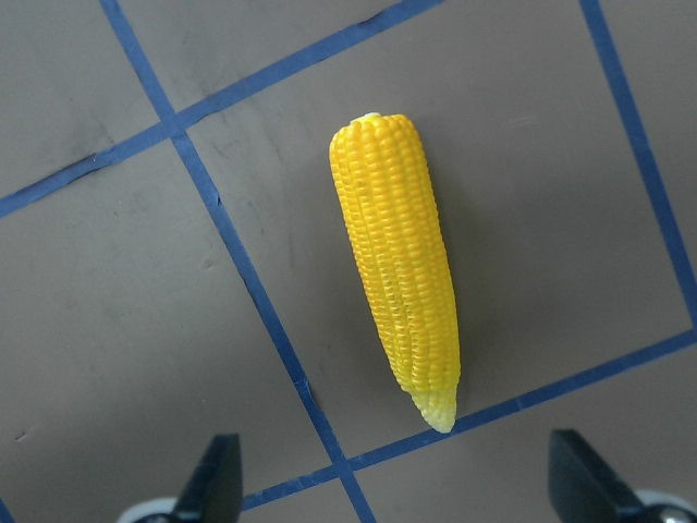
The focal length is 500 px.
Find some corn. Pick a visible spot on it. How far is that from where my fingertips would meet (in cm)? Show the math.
Where the fingertips would meet: pixel (390, 444), depth ≈ 16.0 cm
Corn: pixel (376, 153), depth ≈ 24.6 cm
Ahead = object depth - fingertip depth = 24.6 - 16.0 = 8.6 cm
Right of the fingertips ≈ -0.1 cm
Down from the fingertips ≈ -11.1 cm
Straight-line distance = √(ahead² + right² + down²) = √(8.6² + (-0.1)² + (-11.1)²) = 14.0 cm
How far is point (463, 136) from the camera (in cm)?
28.9
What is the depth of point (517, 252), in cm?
30.0
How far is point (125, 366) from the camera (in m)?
0.326
